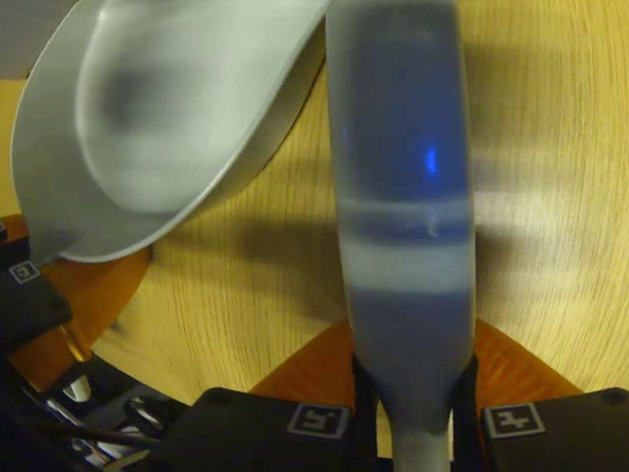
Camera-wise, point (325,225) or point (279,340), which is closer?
Point (325,225).
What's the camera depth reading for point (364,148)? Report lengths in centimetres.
That's 7.8 centimeters.
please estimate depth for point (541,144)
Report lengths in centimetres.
Approximately 10.4 centimeters.
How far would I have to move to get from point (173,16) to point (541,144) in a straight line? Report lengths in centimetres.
About 19.5 centimeters.
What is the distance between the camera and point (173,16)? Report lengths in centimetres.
About 13.6 centimeters.
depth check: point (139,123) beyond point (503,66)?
Yes
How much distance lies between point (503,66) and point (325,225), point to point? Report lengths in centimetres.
Around 10.4 centimeters.
